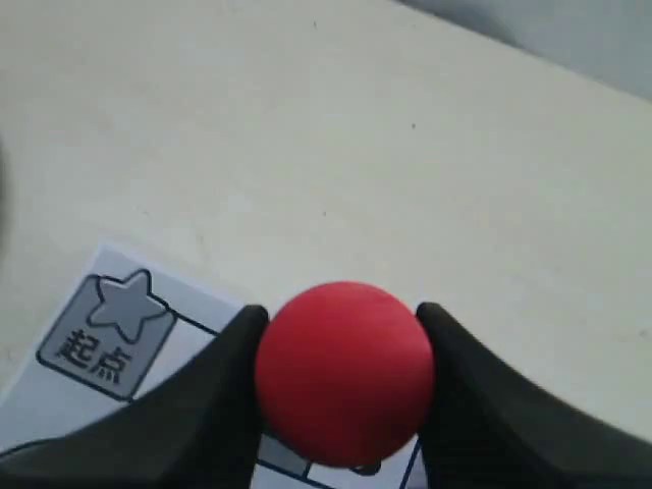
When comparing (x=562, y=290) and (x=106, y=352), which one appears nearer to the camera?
(x=106, y=352)

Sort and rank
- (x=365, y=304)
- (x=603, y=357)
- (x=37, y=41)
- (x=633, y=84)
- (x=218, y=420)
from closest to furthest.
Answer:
(x=218, y=420)
(x=365, y=304)
(x=603, y=357)
(x=37, y=41)
(x=633, y=84)

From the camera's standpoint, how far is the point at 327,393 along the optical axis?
0.292 ft

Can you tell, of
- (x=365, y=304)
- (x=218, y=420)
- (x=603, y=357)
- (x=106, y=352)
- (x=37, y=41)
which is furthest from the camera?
(x=37, y=41)

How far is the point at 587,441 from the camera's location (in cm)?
6.2

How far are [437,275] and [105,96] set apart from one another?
223mm

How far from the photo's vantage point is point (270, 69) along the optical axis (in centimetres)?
32.1

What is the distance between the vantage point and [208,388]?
0.255ft

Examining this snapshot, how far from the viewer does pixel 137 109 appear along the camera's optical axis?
30.2 centimetres

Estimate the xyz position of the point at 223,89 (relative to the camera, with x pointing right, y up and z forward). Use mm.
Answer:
(-63, 84, 313)

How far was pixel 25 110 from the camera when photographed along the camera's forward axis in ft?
0.97

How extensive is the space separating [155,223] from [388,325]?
213 millimetres

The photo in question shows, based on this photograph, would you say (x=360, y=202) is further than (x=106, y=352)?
Yes

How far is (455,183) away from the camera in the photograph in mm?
305

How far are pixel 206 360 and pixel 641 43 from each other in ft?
1.09

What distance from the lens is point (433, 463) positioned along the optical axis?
0.10 metres

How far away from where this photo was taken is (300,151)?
11.92 inches

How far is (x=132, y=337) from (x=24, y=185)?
0.11 m

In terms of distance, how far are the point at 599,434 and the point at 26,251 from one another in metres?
0.28

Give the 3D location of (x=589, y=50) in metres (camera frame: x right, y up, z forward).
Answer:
(0.170, 0.112, 0.327)

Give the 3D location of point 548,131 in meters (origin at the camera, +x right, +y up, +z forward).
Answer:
(0.144, 0.059, 0.325)

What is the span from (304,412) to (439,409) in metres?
0.03

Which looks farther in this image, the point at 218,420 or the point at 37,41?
the point at 37,41
